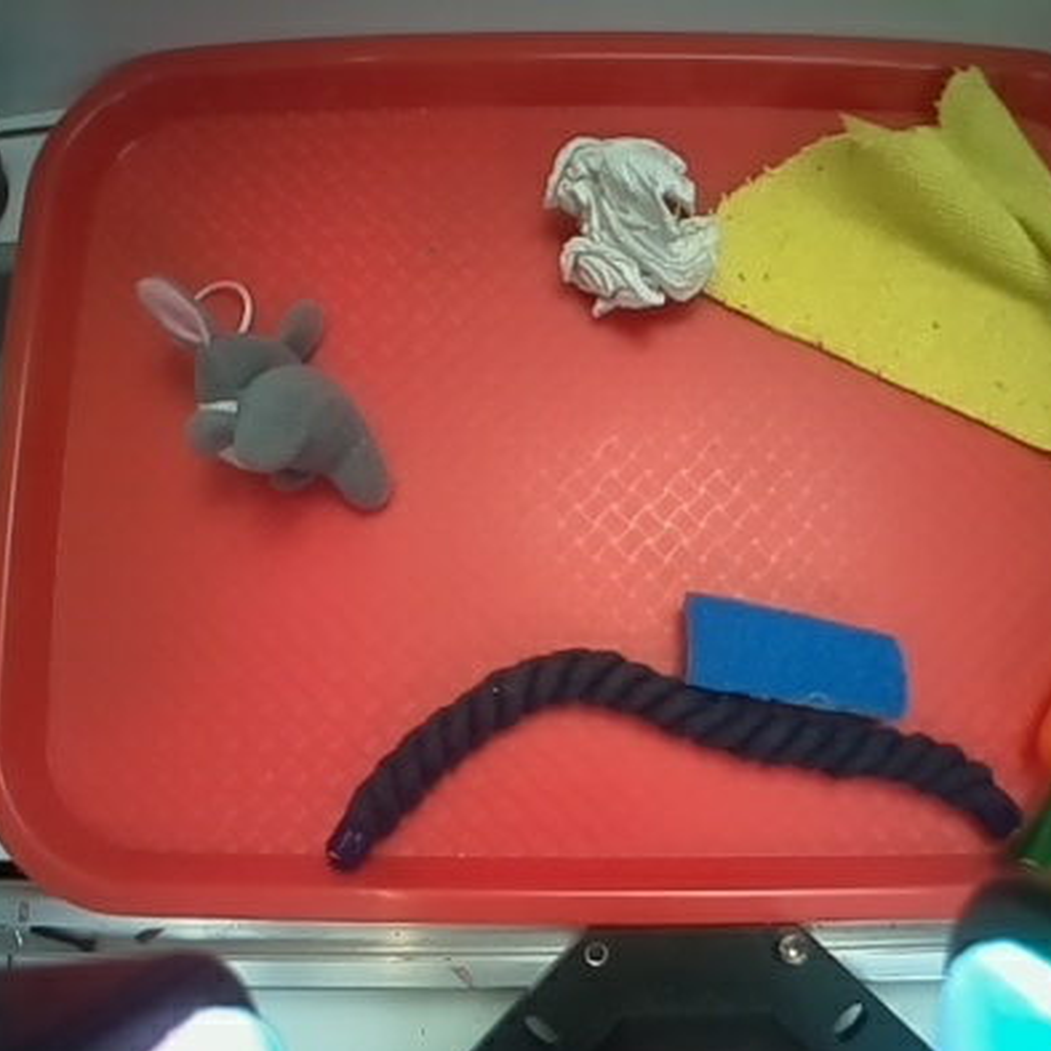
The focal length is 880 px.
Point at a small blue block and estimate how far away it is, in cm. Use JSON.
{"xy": [796, 654], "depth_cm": 27.4}
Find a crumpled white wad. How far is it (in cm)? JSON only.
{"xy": [625, 220], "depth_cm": 27.6}
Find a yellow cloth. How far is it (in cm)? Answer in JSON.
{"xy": [958, 268], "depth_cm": 30.3}
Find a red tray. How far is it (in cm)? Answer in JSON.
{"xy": [54, 481], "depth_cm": 29.2}
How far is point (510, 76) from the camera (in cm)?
30.3
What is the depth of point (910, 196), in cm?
29.3
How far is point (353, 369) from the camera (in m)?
0.298
